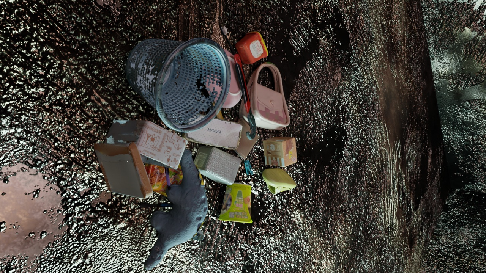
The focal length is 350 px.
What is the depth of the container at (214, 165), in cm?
107.0
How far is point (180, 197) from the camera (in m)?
0.91
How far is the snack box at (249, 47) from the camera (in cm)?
115.9
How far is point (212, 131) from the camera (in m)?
1.00
